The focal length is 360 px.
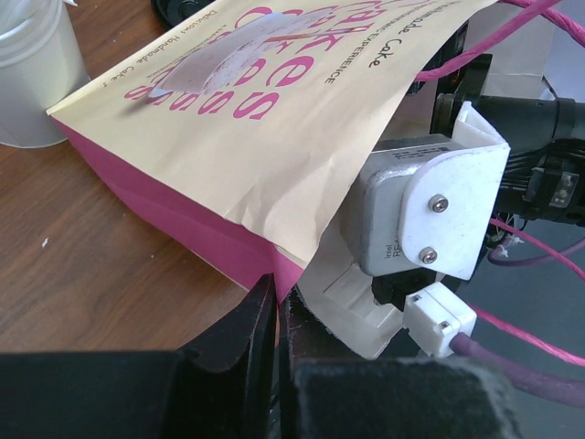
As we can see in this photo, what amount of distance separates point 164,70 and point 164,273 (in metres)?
0.185

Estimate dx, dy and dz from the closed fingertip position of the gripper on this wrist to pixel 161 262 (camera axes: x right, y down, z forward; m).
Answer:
(-0.123, 0.014, 0.193)

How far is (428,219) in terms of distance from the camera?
110 mm

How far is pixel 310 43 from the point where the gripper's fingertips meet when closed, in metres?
0.117

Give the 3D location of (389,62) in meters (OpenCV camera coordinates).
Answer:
(0.035, -0.061, 0.136)

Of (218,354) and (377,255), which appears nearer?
(218,354)

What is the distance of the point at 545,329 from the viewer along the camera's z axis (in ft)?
1.726

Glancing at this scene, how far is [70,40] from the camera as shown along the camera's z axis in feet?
0.754

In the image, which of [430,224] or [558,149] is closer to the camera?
[430,224]

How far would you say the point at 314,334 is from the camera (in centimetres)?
8.5

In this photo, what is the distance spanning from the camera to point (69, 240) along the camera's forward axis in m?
0.314

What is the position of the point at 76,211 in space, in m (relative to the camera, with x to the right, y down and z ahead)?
(-0.201, -0.010, 0.319)

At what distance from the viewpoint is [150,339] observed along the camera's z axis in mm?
328

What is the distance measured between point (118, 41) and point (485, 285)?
536mm

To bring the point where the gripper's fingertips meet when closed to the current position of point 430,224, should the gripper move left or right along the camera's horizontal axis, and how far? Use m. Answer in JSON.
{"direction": "right", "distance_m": 0.050}

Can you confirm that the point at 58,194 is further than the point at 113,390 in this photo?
Yes

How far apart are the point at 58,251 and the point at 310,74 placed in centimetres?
28.1

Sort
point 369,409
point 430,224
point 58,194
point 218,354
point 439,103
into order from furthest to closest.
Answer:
1. point 58,194
2. point 439,103
3. point 430,224
4. point 218,354
5. point 369,409

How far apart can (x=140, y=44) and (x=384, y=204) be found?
0.363 meters

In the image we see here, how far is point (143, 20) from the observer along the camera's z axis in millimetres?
367

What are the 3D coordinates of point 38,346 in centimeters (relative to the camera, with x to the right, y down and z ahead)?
(-21.7, 10.3, 29.4)

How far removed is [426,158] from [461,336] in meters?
0.057

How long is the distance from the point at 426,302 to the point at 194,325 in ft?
0.912

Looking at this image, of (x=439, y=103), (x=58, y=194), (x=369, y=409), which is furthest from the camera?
(x=58, y=194)

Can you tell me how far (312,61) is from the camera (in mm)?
161

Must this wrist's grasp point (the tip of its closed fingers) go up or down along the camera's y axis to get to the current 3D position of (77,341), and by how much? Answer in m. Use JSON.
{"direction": "down", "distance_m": 0.079}

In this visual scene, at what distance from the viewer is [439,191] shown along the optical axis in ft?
0.346
